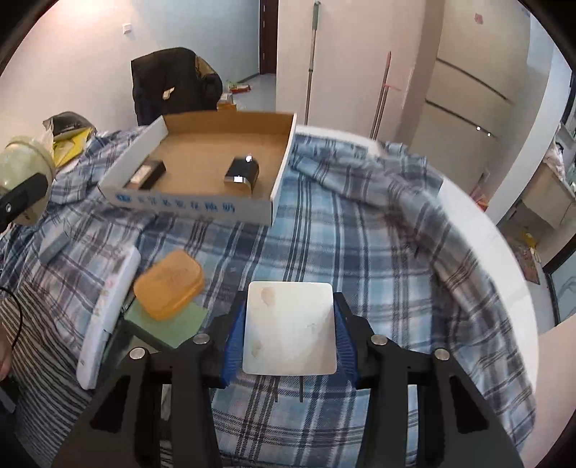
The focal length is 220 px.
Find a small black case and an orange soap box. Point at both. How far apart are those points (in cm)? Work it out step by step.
Small black case: pixel (242, 173), depth ~ 22.4 cm
Orange soap box: pixel (169, 284), depth ~ 15.7 cm
Offset across the image ~ 11.6 cm
Depth offset = 22.4 - 15.7 = 6.7 cm
Straight-line distance = sqrt(offset across the image**2 + depth offset**2) = sqrt(11.6**2 + 6.7**2) = 13.4 cm
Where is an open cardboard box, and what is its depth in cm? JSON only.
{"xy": [202, 205], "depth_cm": 20.7}
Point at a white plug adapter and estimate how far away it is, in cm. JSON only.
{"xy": [290, 328], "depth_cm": 10.2}
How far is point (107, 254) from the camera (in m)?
0.191
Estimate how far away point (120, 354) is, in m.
0.117
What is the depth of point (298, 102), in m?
1.404
